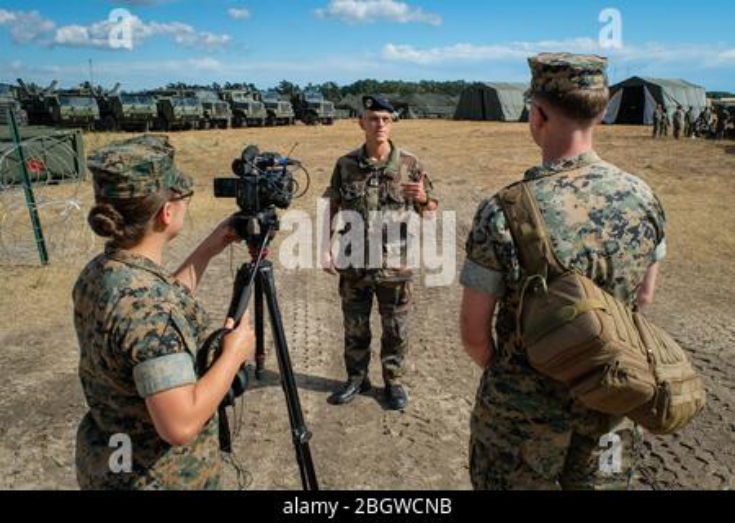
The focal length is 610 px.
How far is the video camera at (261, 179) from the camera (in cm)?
231.1
